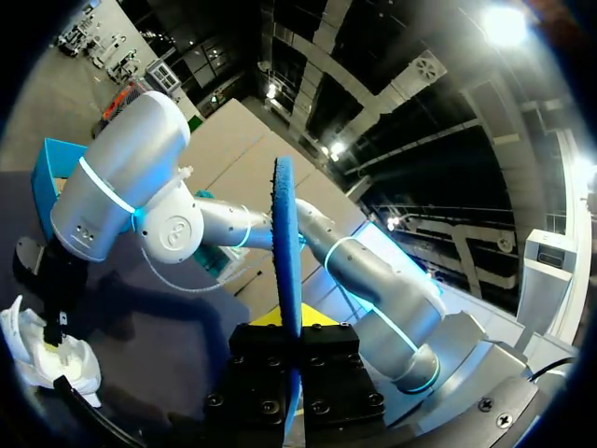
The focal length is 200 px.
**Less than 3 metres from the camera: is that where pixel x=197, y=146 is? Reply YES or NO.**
YES

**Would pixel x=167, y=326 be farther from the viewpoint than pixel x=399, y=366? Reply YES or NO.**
YES

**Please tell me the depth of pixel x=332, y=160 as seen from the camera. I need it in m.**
About 8.32 metres.

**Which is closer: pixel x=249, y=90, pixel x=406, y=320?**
Pixel x=406, y=320 is nearer.

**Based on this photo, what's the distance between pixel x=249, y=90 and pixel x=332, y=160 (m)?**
approx 5.13 metres

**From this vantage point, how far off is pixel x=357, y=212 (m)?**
About 2.11 metres from the camera.

